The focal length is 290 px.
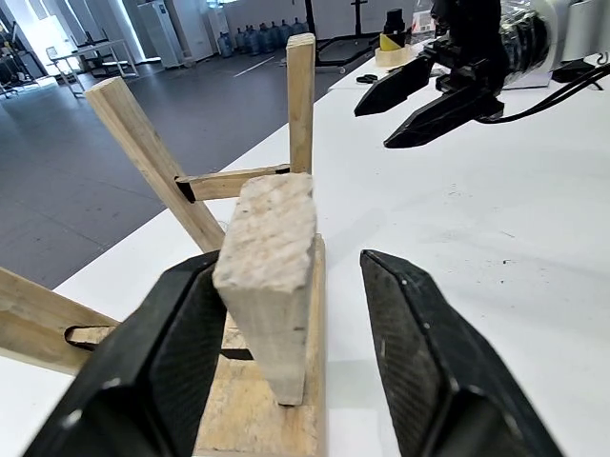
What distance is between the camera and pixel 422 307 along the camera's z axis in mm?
63

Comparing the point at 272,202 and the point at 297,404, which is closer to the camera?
the point at 272,202

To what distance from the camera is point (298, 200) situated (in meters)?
0.092

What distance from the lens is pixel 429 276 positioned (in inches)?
2.89

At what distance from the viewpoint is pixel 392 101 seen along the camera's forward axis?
27.9cm

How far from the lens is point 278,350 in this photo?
109mm

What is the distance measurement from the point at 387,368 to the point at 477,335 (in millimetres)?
26

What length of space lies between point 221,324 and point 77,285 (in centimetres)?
45.7

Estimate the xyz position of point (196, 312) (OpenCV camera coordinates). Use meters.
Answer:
(-0.027, 0.017, 0.071)

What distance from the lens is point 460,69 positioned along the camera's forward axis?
0.782 feet

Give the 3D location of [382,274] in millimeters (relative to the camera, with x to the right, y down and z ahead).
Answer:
(22, 9, 82)

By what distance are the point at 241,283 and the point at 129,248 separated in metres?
0.479

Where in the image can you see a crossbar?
(229, 181)

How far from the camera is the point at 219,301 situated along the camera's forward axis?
0.086 m

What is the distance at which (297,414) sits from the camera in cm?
20.8

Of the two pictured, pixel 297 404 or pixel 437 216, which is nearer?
pixel 297 404

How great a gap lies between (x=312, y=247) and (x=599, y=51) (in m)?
0.350

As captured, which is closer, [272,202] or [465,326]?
[465,326]
